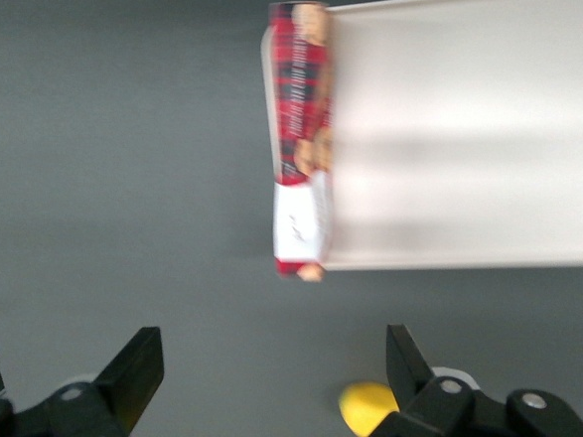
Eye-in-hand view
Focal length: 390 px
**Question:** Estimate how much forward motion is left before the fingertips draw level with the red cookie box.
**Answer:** 7.1 in.

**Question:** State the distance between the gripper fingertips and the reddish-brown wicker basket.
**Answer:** No reddish-brown wicker basket in view, so I can't say.

